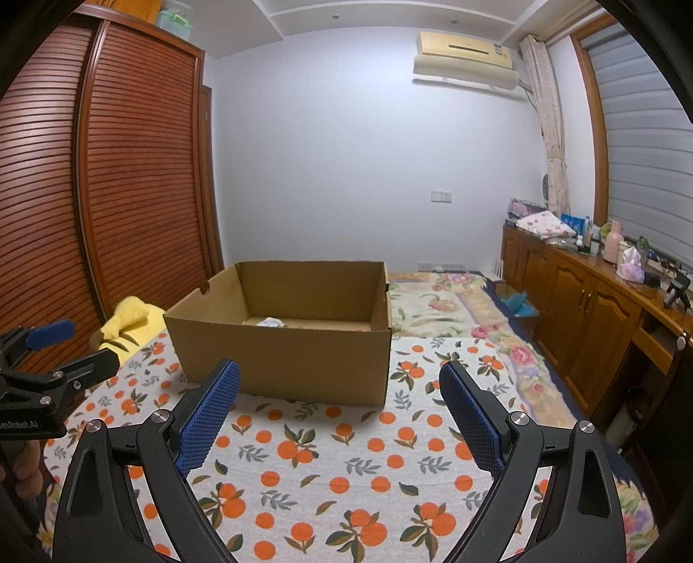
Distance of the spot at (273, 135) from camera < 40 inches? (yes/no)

no

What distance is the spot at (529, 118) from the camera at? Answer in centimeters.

The camera is 151.5 centimeters from the spot at (529, 118).

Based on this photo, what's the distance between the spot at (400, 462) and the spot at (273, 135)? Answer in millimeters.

Straight line: 2288 millimeters.

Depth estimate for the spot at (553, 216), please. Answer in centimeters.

About 140.3 centimeters from the camera.

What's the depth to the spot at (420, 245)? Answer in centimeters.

Somewhere near 212.4 centimeters.

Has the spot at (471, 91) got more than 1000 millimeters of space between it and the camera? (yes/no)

yes

